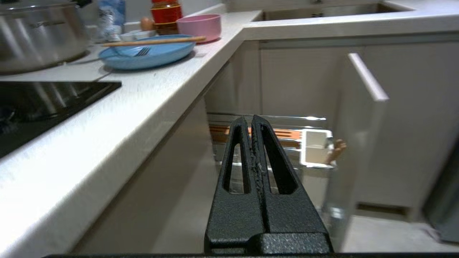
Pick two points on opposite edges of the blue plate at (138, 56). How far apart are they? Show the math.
Physical size ≈ 15.8 cm
Opposite edges: (101, 59), (188, 54)
Size in pixels = √((188 − 101)² + (59 − 54)²) = 87 px
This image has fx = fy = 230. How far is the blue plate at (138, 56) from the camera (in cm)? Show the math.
Distance from the camera = focal length × physical size ÷ size in pixels = 230 × 15.8 ÷ 87 = 41.8 cm
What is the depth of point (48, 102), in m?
0.318
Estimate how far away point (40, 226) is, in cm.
16.0
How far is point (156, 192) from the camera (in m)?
0.351
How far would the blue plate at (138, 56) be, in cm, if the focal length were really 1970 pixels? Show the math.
Distance from the camera = focal length × physical size ÷ size in pixels = 1970 × 15.8 ÷ 87 = 357.8 cm
